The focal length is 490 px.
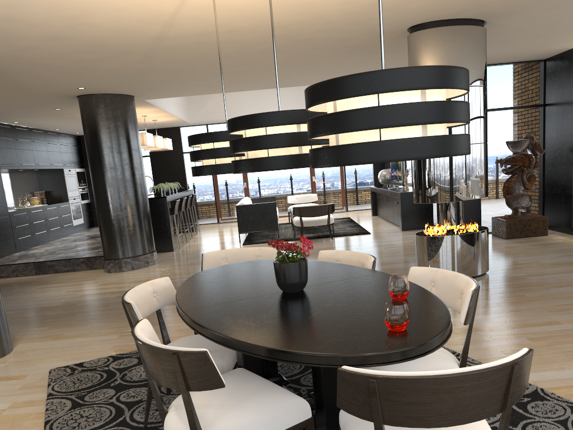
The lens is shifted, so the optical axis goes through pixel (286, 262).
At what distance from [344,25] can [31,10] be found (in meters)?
2.79

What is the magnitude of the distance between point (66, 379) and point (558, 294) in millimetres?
4411

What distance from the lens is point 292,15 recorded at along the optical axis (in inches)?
173

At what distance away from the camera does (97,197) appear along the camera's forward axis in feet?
25.3

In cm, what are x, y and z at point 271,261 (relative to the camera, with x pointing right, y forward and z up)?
(-11, 355, 0)

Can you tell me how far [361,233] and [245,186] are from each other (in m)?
5.14

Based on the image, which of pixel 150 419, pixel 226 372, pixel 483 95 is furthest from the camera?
pixel 483 95

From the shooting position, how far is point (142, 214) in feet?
26.4

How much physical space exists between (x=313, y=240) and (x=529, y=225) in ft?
12.1

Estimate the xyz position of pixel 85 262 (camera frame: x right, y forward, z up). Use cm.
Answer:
(-339, 834, -1)

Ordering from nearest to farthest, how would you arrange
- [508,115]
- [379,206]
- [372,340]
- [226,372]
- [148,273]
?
[372,340] < [226,372] < [148,273] < [508,115] < [379,206]

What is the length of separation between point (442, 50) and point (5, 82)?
5145 mm

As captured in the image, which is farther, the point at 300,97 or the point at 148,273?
the point at 300,97

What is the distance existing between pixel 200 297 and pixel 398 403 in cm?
149

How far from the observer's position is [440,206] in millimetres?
5628

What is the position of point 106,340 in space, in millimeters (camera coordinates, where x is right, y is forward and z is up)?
(-1669, 4583, -721)

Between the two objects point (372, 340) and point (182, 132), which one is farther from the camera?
point (182, 132)

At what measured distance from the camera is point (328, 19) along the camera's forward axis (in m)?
4.64

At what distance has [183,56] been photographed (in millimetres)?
5571

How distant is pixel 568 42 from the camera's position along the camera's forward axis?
6.72 metres

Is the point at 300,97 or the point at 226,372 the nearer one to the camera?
the point at 226,372

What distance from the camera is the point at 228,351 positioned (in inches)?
110

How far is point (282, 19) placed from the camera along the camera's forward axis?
450cm
